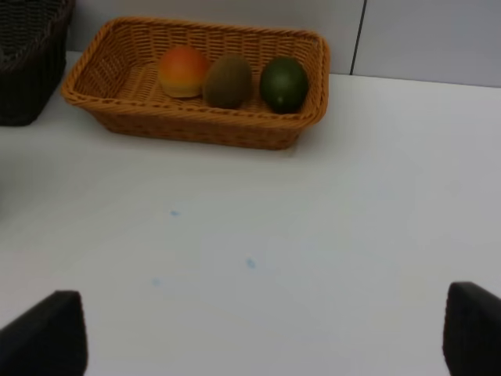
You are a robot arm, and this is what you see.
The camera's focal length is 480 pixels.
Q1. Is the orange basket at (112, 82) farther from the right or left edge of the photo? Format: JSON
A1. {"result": "right"}

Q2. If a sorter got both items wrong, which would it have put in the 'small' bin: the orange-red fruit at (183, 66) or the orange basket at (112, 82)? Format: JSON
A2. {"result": "the orange basket"}

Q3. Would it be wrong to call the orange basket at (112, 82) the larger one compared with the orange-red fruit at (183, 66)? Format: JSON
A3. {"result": "no"}

